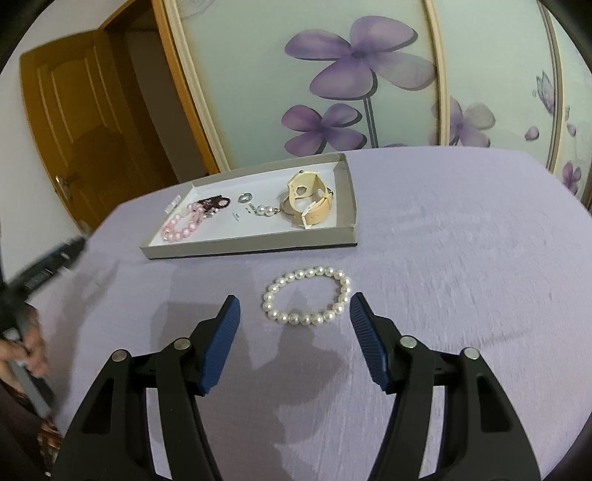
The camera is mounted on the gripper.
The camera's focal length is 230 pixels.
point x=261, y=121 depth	0.688 metres
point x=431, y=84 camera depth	0.512 metres
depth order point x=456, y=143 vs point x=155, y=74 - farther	point x=155, y=74
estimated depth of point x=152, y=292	0.239 metres
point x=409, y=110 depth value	0.595 metres
